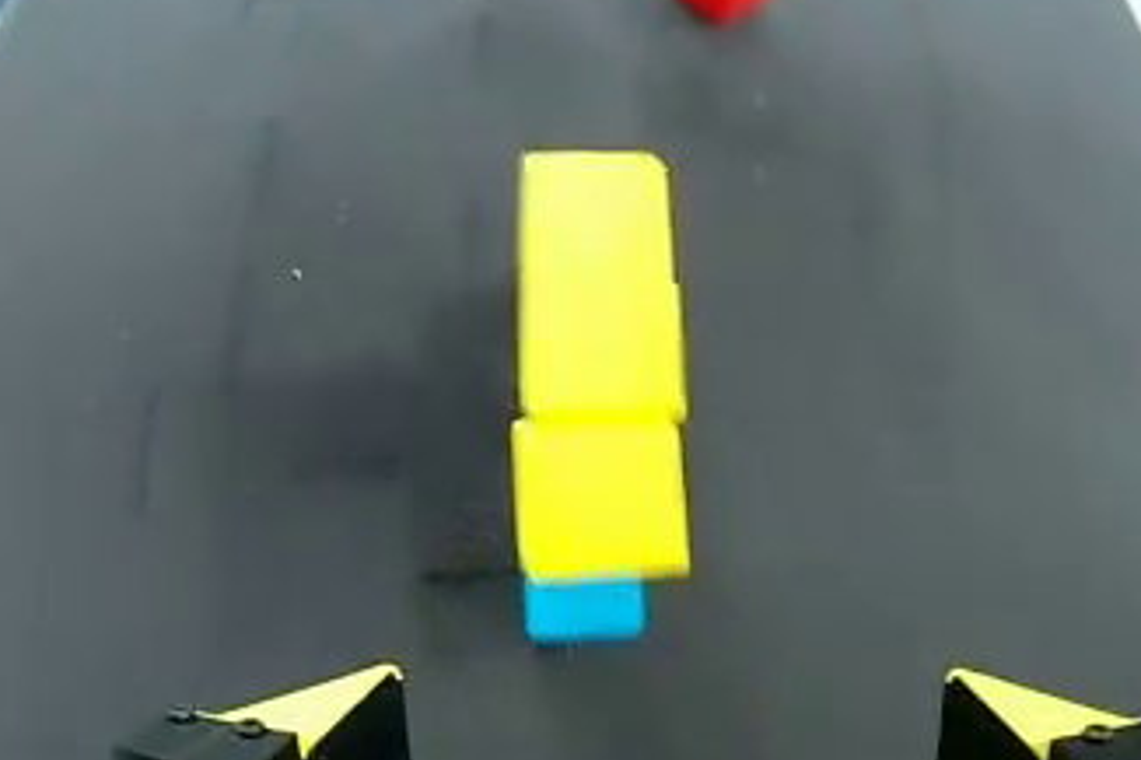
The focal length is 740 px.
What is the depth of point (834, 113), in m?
0.287
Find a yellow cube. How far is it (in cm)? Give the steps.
Location: (593, 485)
Edges: (516, 500), (684, 500)
Span in pixels = 684 - 516 = 168 px
Actual span ~ 3.2 cm
Distance = focal length * actual span / span in pixels = 740 * 3.2 / 168 = 14.1 cm
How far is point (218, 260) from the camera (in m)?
0.230
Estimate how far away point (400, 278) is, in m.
0.239
